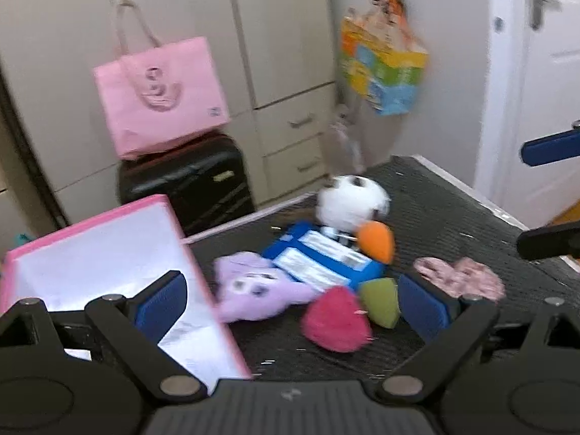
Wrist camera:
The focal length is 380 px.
Find the true width of the white round plush at pixel (353, 200).
1) 12.3 inches
2) 3.6 inches
3) 6.6 inches
2)
Work out how far the purple plush at pixel (254, 292) is from the camera's viewpoint.
1) 14.9 inches
2) 21.4 inches
1)
